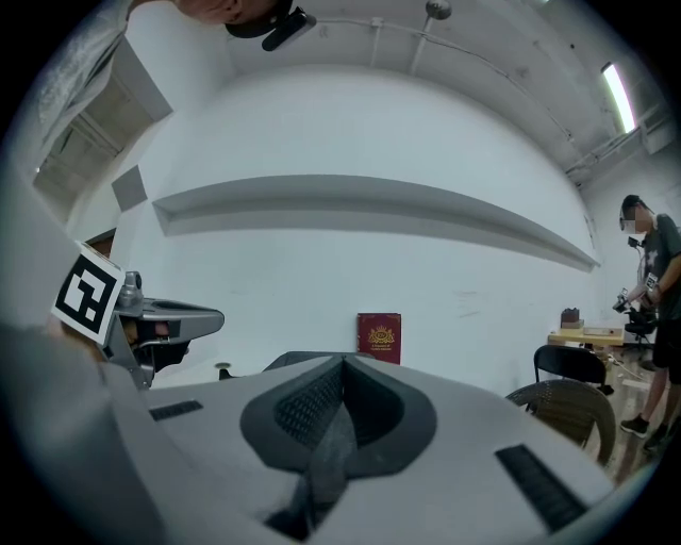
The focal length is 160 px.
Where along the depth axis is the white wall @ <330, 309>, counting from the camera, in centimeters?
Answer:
62.9 cm.
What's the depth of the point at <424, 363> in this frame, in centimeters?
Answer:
61.0 cm.
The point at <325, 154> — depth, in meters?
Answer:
0.562 m.
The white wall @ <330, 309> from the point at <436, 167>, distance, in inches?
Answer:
30.9 in.
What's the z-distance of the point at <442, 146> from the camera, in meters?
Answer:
0.621 m.
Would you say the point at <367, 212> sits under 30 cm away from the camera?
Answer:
Nope.
